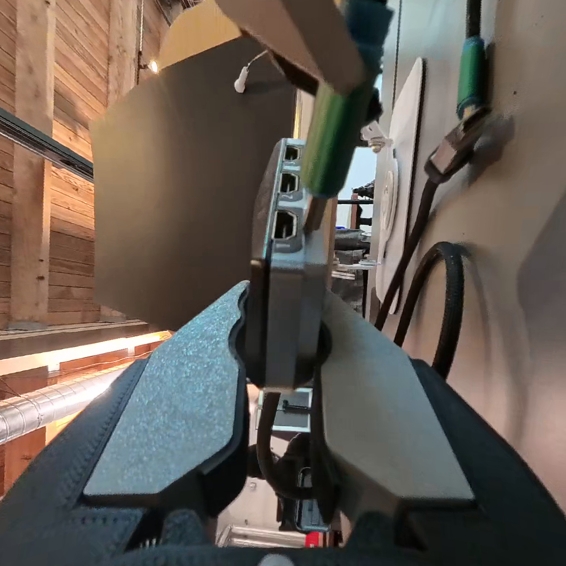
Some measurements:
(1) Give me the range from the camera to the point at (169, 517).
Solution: About 0.058 metres from the camera.
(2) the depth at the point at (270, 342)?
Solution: I'd say 0.088 metres.
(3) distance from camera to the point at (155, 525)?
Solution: I'd say 0.059 metres.
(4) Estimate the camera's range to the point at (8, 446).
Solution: About 2.960 metres.
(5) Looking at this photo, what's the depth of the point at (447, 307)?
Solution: The camera is 0.160 metres from the point at (447, 307).
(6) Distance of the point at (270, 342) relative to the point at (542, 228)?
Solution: Estimated: 0.099 metres.
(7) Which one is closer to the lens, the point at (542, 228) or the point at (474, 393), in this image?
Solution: It's the point at (542, 228).
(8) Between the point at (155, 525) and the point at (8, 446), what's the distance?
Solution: The distance is about 3.946 metres.
